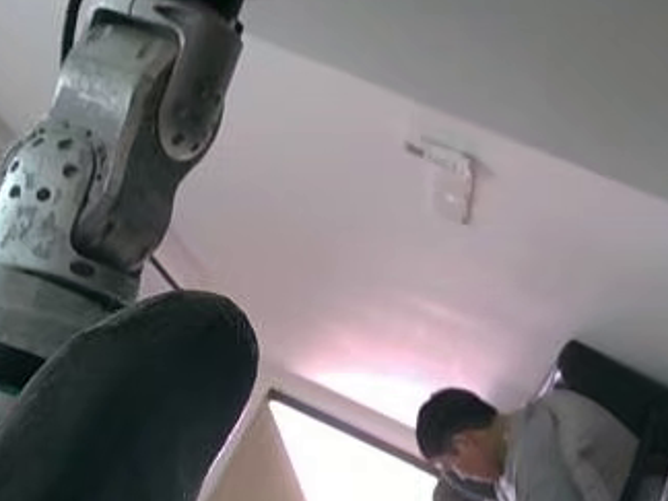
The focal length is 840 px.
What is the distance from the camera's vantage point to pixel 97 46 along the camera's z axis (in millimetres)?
314

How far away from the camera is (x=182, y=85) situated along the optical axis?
309 mm

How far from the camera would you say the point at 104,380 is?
0.08m

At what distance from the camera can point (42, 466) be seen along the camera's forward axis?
6.6 centimetres

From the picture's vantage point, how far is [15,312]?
0.28 metres

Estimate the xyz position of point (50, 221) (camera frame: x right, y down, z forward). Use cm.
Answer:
(-9.4, -1.0, 28.9)

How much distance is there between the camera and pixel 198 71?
0.31 m

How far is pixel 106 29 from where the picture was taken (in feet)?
1.04

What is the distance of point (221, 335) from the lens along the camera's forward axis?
0.10 meters

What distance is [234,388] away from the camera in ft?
0.32
